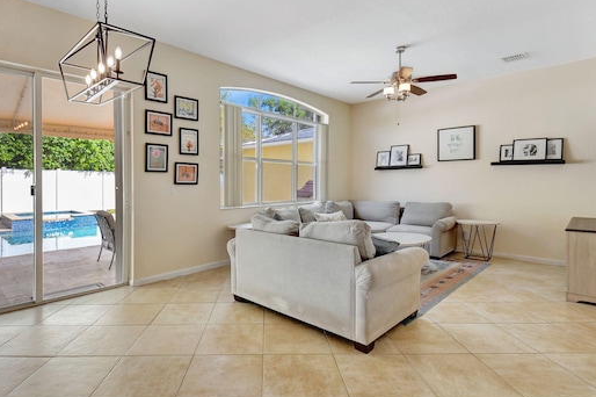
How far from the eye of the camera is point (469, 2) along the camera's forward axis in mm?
3225

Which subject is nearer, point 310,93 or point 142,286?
point 142,286

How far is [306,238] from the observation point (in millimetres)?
2798

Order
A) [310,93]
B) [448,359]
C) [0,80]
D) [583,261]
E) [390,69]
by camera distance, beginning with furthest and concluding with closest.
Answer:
[310,93] > [390,69] > [583,261] > [0,80] > [448,359]

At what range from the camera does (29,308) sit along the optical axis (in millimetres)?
3055

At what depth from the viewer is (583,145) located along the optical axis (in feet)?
16.3

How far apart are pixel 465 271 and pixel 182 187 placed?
4025 mm

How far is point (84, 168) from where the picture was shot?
3.60 meters

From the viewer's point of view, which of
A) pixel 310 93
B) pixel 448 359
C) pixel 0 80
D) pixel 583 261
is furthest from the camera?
pixel 310 93

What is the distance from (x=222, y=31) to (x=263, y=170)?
2.54 metres

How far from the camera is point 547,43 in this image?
4.23 metres

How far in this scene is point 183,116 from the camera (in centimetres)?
421

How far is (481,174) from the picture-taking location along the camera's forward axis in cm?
578

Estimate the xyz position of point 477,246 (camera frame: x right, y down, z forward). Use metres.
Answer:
(3.00, 0.80, 5.84)

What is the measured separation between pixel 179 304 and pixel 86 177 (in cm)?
188

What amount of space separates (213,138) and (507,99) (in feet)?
15.4

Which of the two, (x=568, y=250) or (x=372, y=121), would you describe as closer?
(x=568, y=250)

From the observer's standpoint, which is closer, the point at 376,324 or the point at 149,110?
the point at 376,324

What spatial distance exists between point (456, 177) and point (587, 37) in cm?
253

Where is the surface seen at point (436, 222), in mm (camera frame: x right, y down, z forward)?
(2190, 369, 5452)

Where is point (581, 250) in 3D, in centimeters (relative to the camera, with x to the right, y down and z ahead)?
(278, 50, 350)

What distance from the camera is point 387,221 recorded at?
6.30m

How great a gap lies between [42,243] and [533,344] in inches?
175
